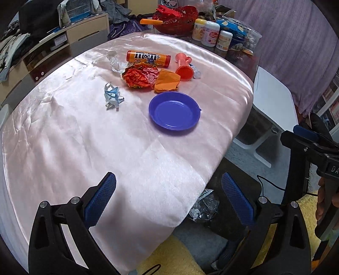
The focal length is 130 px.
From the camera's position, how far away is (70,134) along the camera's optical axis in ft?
0.545

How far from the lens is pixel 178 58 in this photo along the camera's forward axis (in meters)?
0.271

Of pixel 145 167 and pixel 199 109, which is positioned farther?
pixel 199 109

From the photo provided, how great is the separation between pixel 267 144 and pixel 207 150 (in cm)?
75.3

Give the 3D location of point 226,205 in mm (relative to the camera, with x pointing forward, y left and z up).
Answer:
(450, -234, -286)

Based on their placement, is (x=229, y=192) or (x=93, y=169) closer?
(x=229, y=192)

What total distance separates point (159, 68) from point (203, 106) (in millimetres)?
143

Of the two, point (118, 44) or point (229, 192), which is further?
point (118, 44)

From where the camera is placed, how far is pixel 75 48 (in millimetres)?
846

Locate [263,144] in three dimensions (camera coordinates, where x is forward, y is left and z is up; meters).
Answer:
(0.660, -0.585, -0.051)

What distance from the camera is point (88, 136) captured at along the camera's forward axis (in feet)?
0.555

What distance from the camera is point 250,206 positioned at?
0.060 meters

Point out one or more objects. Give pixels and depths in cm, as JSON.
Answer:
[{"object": "pink-draped tabletop", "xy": [84, 147], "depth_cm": 15.9}]

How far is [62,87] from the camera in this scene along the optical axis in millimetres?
222

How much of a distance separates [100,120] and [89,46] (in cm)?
144.3

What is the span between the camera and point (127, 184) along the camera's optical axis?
14.3 centimetres

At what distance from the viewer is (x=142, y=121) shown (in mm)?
190

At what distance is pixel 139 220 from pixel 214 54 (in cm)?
41.2
